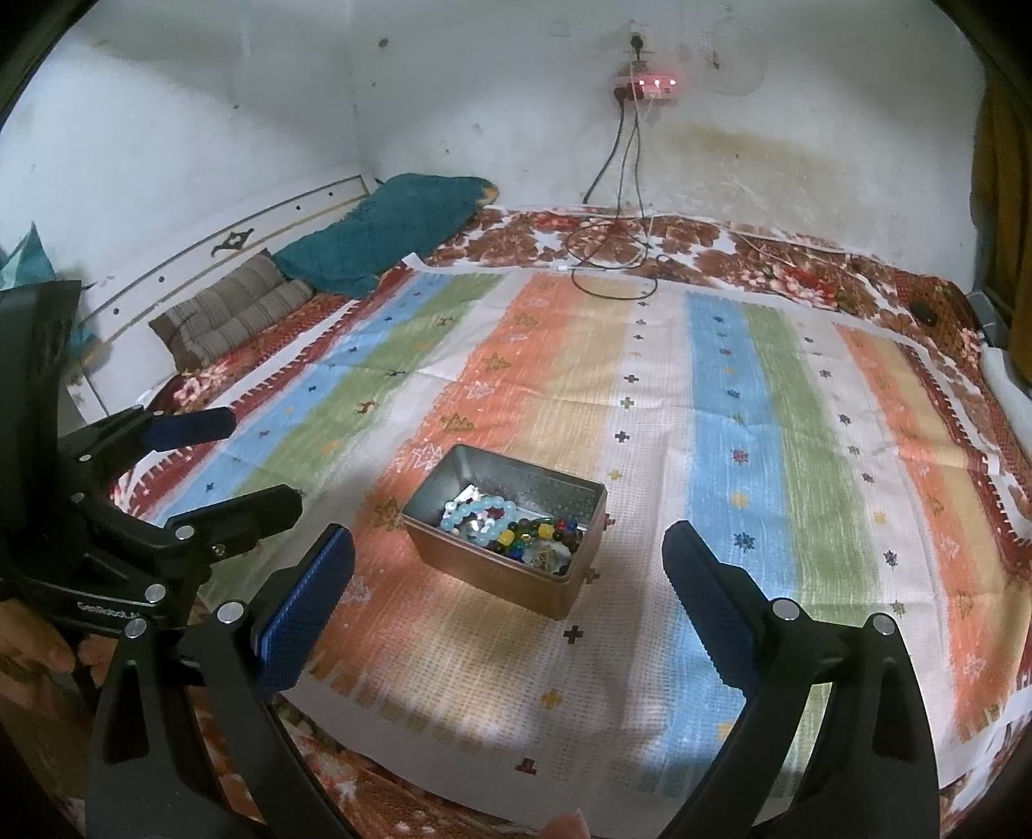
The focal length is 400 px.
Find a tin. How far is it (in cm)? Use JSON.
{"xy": [510, 575], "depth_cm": 26.5}
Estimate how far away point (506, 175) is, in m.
1.046
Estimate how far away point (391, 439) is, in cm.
44.9
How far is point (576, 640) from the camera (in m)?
0.264
